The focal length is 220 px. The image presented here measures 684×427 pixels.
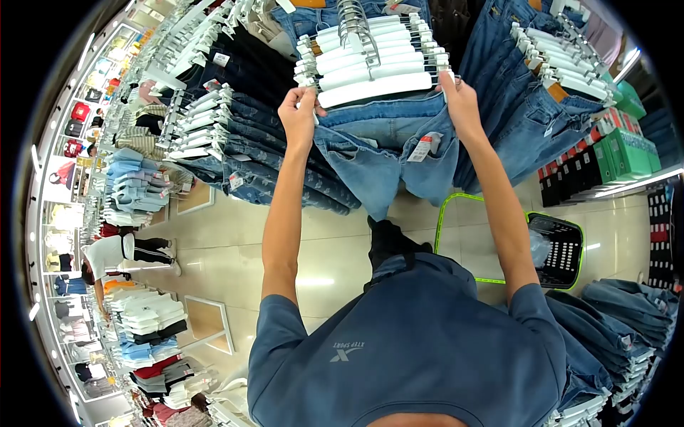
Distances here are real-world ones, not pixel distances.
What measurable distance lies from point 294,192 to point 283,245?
3.85 inches

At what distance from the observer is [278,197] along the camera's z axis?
374 mm

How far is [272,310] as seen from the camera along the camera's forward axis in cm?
28.7

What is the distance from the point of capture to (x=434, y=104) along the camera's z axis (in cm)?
31.5

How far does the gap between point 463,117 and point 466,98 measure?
4.0 cm

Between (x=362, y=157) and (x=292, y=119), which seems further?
(x=362, y=157)

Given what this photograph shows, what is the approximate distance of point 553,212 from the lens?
1.156 metres

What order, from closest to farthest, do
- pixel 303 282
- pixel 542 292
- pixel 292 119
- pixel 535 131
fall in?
1. pixel 542 292
2. pixel 292 119
3. pixel 535 131
4. pixel 303 282

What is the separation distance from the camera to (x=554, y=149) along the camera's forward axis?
0.529m

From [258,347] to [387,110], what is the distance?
448 millimetres

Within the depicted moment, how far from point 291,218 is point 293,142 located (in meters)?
0.137

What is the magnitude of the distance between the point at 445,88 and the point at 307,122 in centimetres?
24.4

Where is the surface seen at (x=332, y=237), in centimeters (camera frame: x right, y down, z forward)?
(-15.6, 6.4, 163.7)

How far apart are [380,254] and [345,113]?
0.512 metres

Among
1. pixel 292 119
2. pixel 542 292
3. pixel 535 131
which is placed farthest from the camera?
pixel 535 131

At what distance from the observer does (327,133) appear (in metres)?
0.405

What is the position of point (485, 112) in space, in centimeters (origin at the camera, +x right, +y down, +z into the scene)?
(46.0, -40.5, 57.5)

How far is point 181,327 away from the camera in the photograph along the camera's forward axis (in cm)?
128.1

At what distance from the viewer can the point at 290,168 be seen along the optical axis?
37.0 centimetres

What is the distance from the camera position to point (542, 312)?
20.3cm

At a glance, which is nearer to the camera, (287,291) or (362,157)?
(287,291)

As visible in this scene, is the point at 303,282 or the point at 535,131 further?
the point at 303,282

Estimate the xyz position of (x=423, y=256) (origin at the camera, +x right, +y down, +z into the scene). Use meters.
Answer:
(0.202, 0.079, 0.603)
